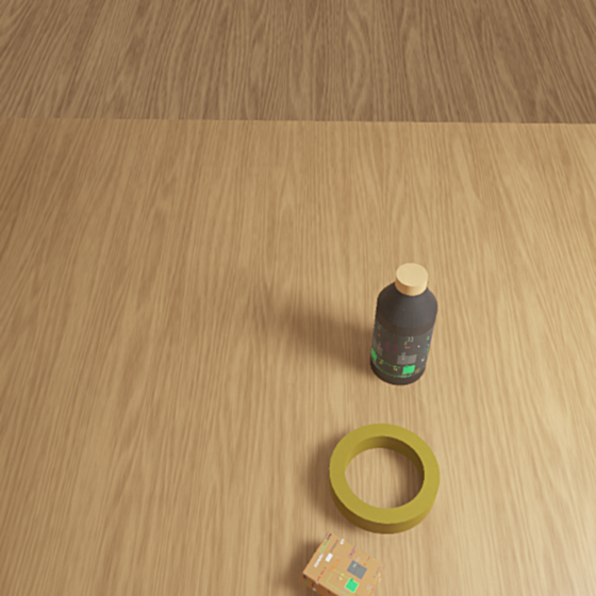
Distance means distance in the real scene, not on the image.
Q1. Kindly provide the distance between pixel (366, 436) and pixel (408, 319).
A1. 4.8 in

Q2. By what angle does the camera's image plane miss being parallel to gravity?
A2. 49°

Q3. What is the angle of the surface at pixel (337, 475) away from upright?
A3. 90°

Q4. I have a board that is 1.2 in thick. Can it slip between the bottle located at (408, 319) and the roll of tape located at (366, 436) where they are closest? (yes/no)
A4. yes

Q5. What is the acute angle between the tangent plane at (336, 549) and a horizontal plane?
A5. 0°

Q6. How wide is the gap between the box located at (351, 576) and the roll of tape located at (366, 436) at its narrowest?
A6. 1.0 in

